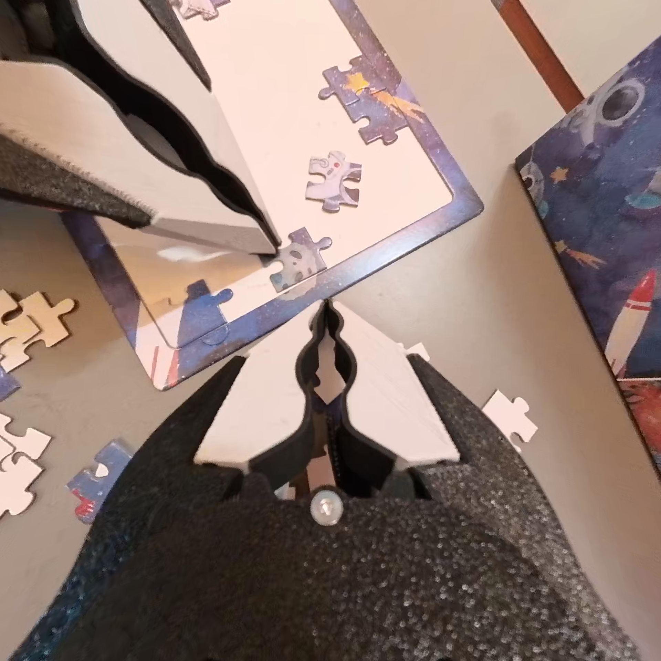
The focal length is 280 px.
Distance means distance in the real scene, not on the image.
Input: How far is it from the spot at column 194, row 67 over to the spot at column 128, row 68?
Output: Approx. 0.025 m.
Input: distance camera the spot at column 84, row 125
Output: Approx. 0.076 m.
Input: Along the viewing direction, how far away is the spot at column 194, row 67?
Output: Approx. 0.100 m.
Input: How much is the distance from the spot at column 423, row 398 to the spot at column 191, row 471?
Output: Approx. 0.061 m.
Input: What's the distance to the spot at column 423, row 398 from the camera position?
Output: Approx. 0.079 m.
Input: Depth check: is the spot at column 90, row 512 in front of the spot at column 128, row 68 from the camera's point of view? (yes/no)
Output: No.
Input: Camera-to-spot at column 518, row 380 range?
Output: Approx. 0.163 m.
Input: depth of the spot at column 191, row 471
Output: Approx. 0.062 m.
